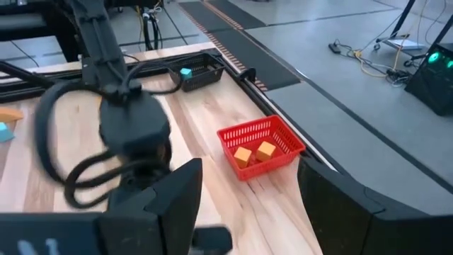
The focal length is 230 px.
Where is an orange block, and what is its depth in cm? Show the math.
Position in the image: (243, 154)
Opposite edges: (238, 166), (245, 148)
Apparent span = √((245 - 238)² + (166 - 148)²) = 19 px
True span ≈ 3.8 cm
Distance from the camera = focal length × true span / apparent span = 230 × 3.8 / 19 = 46.0 cm
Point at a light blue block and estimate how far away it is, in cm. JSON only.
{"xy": [186, 71], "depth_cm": 70.7}
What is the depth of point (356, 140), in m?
1.810
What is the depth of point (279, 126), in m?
0.529
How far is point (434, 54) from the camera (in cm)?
217.6
